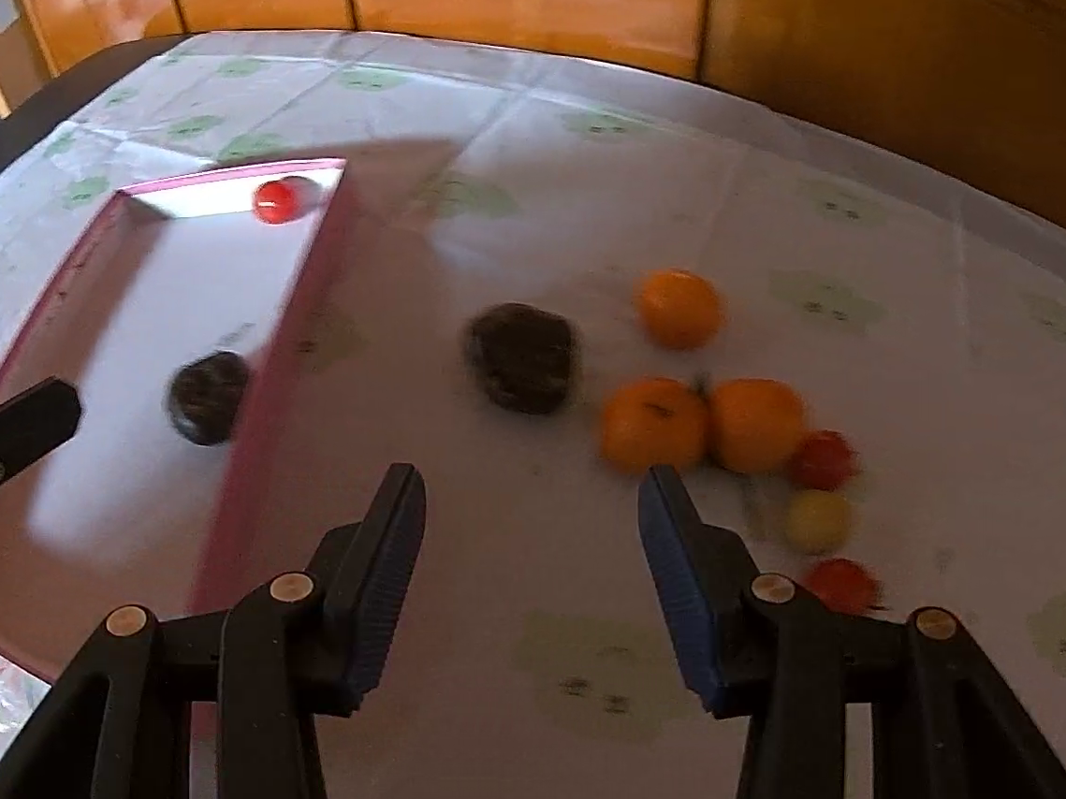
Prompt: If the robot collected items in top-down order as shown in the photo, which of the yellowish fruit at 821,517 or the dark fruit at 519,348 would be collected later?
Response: the yellowish fruit

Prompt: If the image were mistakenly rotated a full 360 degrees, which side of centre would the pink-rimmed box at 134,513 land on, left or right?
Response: left

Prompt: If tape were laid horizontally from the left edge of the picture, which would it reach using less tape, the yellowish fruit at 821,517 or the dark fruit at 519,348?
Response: the dark fruit

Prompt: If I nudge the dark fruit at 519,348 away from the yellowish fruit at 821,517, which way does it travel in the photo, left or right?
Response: left

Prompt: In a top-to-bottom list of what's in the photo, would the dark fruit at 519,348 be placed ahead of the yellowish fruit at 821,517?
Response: yes

